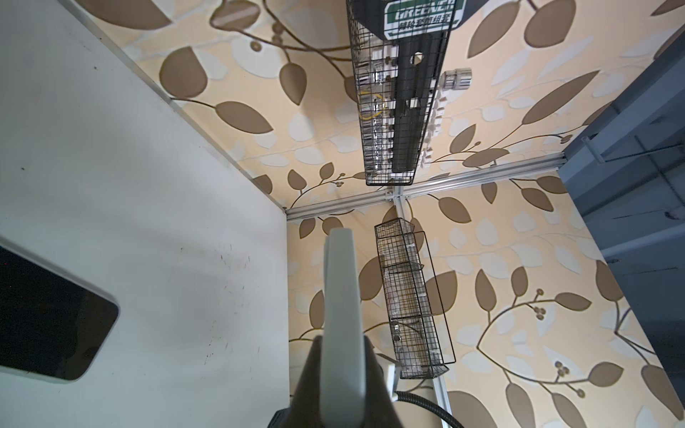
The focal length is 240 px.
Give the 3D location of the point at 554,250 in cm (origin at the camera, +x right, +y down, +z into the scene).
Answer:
(63.0, 10.1, 70.5)

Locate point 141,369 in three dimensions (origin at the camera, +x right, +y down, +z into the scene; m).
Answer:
(-0.249, 0.181, 0.296)

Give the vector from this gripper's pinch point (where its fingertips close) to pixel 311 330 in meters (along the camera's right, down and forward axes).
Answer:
(-0.096, 0.298, 0.675)

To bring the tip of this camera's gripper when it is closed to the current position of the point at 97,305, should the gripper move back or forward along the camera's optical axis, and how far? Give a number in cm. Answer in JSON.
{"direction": "forward", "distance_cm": 16.2}

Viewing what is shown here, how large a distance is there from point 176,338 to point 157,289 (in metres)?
0.07

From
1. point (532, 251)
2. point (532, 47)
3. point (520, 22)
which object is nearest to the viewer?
point (520, 22)

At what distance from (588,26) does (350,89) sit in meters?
0.42

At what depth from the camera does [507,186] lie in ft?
2.64

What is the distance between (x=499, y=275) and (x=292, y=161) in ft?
2.24

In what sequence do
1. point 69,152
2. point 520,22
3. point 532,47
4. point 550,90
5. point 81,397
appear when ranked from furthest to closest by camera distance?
1. point 550,90
2. point 532,47
3. point 520,22
4. point 69,152
5. point 81,397

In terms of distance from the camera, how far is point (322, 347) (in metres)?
0.07

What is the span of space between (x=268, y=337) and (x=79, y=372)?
398mm

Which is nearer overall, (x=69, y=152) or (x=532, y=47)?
(x=69, y=152)

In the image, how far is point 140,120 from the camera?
0.35m

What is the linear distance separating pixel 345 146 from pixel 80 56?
468 millimetres

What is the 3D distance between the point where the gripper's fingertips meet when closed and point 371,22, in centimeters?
25.9

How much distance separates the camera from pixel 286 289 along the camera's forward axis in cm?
74.8

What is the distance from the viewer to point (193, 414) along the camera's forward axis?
1.167ft

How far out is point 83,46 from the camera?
29.7 centimetres

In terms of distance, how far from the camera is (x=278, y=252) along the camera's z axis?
0.74 meters

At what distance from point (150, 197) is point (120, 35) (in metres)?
0.22

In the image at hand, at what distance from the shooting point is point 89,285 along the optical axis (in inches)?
10.21

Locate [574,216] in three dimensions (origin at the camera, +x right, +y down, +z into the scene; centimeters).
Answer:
(71.2, 0.7, 72.7)

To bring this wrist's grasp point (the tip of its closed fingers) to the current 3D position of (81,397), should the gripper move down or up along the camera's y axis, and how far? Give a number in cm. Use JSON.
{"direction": "down", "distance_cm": 12.0}

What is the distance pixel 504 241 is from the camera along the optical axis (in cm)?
74.3

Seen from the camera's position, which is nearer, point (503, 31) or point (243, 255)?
point (503, 31)

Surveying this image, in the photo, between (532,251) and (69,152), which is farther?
(532,251)
